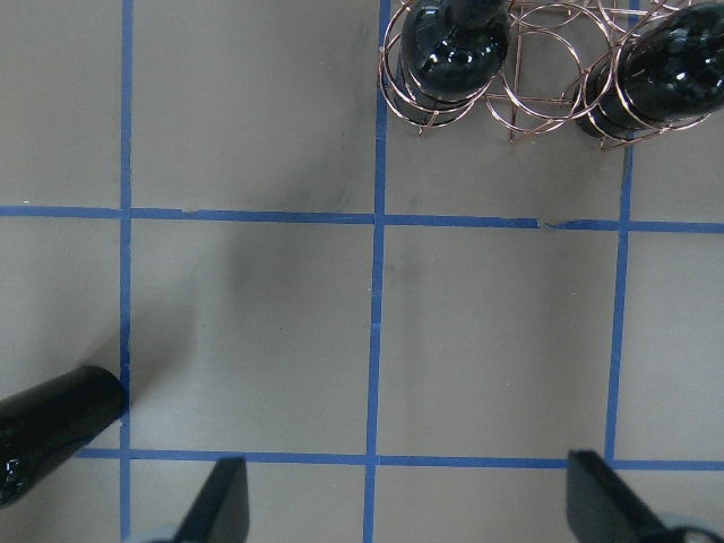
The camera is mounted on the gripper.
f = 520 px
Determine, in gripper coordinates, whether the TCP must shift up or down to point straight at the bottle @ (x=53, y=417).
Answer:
down
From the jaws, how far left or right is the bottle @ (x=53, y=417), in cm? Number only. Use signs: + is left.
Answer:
25.5
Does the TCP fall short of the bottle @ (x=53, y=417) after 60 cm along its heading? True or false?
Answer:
False.
